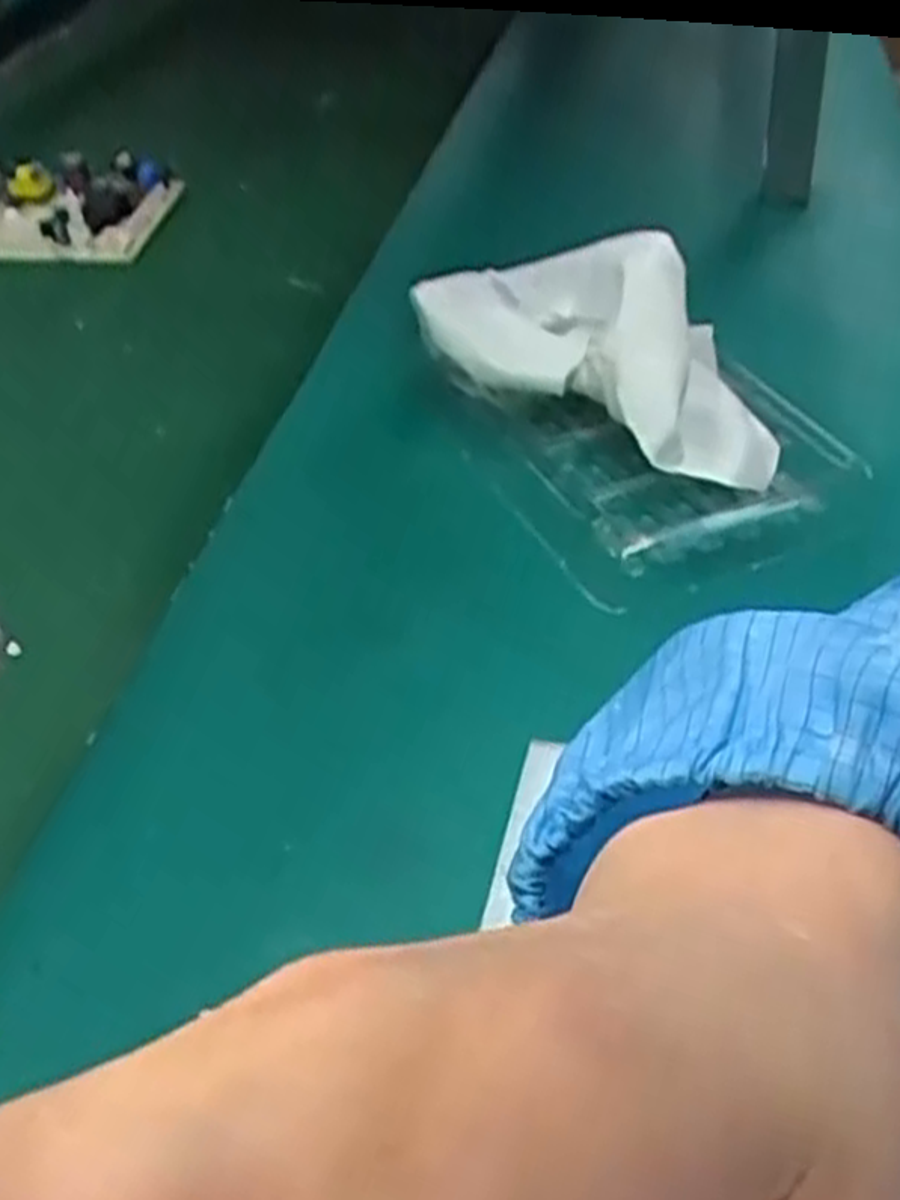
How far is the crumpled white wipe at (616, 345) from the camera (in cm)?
51.6
